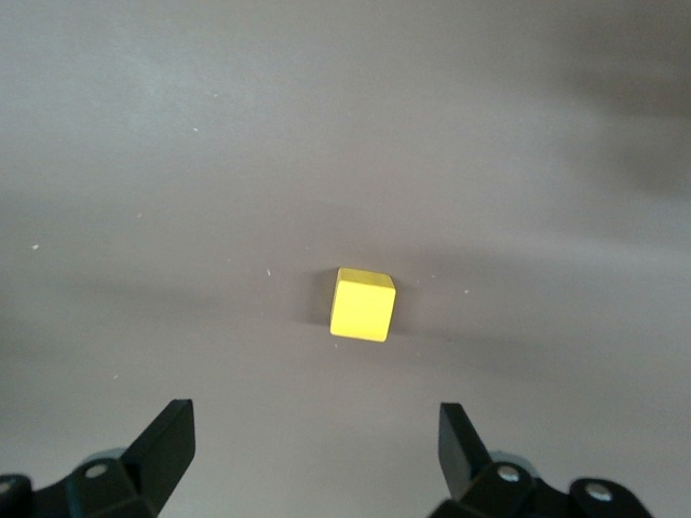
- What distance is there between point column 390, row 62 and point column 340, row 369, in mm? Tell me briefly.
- Best guess: 291 mm.
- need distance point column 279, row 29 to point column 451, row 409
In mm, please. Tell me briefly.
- roughly 334 mm
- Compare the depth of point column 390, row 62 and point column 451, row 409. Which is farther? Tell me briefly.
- It would be point column 390, row 62.
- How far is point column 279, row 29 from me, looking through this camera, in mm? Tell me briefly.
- The depth is 348 mm.
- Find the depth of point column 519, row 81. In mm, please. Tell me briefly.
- 360 mm from the camera.
